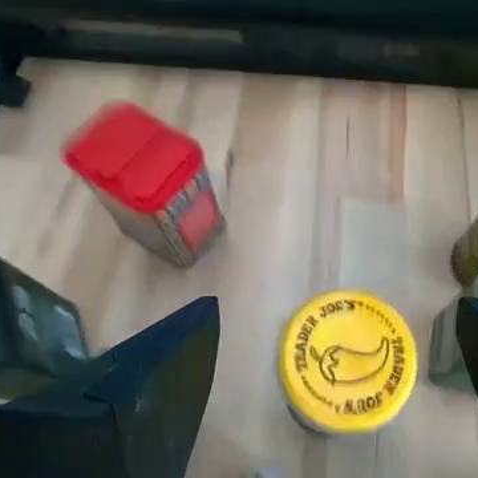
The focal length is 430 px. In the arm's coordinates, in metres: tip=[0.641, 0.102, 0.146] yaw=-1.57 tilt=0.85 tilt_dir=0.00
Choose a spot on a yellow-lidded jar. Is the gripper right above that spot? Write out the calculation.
Yellow-lidded jar: at (347, 359)
Where the gripper would land: (330, 349)
Gap right in the image ≈ 0.005 m
Gap up in the image ≈ -0.003 m
Image right, in the arm's axes = (cos(yaw), sin(yaw)) = (cos(-1.57), sin(-1.57)) = (0.001, -1.000)
Image up, in the arm's axes = (-sin(yaw), cos(yaw)) = (1.000, 0.001)
Move = gap right × image right + gap up × image up = 0.005 × (0.001, -1.000) + (-0.003) × (1.000, 0.001) = (-0.003, -0.005) m
Goal = tip + move = (0.641, 0.102) + (-0.003, -0.005) = (0.638, 0.097) m
Distance to move = √((-0.003)² + (-0.005)²) = 0.006 m
Lined up (within 0.02 m)? 0.006 < 0.02, so yes
